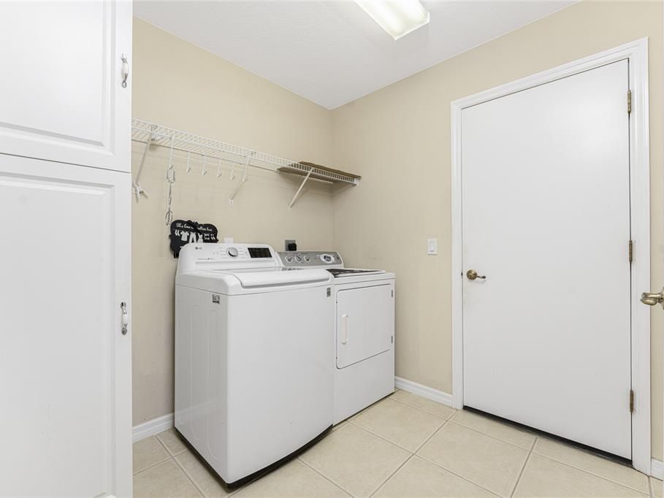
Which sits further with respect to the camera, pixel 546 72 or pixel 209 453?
pixel 546 72

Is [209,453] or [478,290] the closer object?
[209,453]

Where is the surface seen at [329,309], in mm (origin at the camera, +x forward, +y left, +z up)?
(1849, 19, -354)

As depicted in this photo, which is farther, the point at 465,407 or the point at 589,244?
the point at 465,407

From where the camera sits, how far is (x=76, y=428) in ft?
3.32

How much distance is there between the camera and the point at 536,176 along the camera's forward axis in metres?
1.89

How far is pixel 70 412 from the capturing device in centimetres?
100

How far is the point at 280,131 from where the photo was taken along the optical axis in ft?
8.47

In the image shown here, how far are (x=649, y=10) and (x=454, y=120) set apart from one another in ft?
3.23

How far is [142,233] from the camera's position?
185 cm

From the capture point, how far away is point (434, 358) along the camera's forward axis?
7.63 ft

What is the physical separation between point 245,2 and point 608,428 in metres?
3.00

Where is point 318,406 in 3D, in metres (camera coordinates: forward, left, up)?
(1.77, 0.08, -0.89)

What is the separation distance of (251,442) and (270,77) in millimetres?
2456

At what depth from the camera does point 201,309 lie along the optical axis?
5.28ft

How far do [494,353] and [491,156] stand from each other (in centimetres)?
127

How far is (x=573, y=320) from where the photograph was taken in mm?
1774

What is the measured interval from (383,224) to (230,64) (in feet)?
5.44

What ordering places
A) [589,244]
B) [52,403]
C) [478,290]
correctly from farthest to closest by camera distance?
[478,290] → [589,244] → [52,403]

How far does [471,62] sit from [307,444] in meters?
2.61

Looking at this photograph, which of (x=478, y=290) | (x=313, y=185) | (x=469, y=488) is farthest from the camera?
(x=313, y=185)

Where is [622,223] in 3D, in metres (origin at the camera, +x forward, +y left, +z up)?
(1.63, -1.48, 0.13)

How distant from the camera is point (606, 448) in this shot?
1.68m
